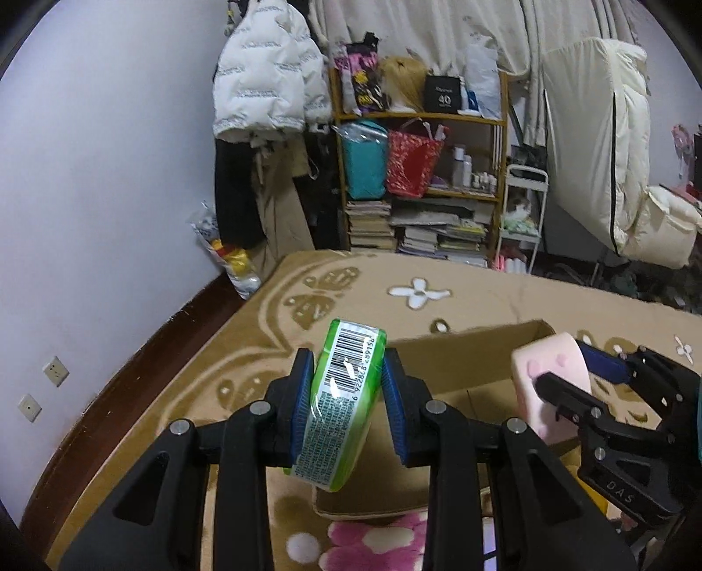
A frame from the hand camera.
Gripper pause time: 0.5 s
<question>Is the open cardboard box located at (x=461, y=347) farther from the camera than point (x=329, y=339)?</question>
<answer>Yep.</answer>
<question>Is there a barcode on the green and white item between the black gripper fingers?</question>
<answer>Yes, the green and white item has a barcode on it.</answer>
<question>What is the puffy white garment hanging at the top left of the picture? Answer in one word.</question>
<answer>Jacket</answer>
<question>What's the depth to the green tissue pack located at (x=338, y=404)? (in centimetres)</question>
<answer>I'd estimate 10.1 centimeters.</answer>
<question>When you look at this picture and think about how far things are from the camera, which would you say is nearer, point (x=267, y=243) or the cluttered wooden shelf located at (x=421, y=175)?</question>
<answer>The cluttered wooden shelf located at (x=421, y=175).</answer>
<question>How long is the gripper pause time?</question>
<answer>0.5 s</answer>
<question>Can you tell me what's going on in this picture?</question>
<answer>Black robotic grippers hold a green and white package and a pink and white item around an open cardboard box on a patterned tan blanket, with a cluttered shelf and hanging clothes behind.</answer>
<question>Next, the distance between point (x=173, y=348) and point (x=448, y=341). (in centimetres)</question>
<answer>It comes to 118.1 centimeters.</answer>
